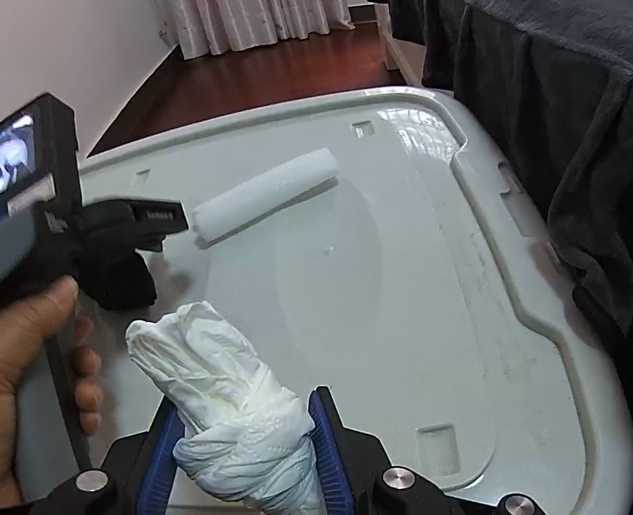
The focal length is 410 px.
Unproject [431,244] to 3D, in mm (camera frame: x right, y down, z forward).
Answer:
(77, -10, 269)

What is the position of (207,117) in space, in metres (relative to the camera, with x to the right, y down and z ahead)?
(-0.366, -0.501, 1.363)

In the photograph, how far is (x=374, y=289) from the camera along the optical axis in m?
0.25

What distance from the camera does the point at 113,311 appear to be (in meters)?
0.26

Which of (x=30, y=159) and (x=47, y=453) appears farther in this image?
(x=30, y=159)

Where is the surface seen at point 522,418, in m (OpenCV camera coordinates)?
(0.108, 0.076, 0.179)

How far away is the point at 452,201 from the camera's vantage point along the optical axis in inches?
11.60

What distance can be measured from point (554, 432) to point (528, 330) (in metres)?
0.06

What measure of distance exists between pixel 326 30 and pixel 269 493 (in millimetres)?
2067

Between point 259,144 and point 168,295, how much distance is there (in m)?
0.19

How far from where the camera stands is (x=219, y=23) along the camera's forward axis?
1729 millimetres

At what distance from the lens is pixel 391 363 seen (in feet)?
0.70

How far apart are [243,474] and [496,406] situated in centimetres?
15.0

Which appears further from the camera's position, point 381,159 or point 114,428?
point 381,159

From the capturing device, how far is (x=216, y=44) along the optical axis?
1.80 meters

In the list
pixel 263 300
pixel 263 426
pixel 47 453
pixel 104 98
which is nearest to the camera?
pixel 263 426

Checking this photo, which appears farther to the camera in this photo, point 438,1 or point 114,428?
point 438,1

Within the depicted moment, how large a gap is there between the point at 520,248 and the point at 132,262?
251mm

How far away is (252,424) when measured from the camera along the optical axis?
92mm

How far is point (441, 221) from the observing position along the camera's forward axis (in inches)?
11.10

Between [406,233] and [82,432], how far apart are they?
22.9 cm

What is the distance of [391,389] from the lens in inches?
8.01

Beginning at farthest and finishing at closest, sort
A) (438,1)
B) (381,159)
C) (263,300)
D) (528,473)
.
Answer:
1. (438,1)
2. (381,159)
3. (263,300)
4. (528,473)
